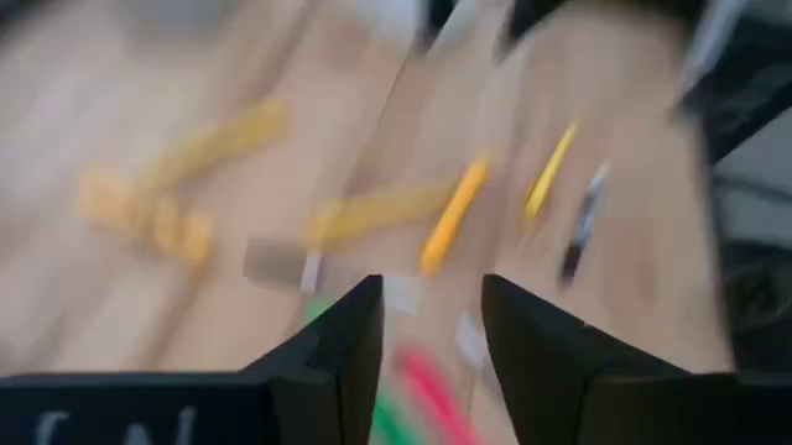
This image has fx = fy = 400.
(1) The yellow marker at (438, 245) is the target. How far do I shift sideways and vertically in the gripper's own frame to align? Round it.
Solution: right by 1 inch, down by 3 inches
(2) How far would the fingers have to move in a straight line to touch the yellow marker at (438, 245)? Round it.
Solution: 8 inches
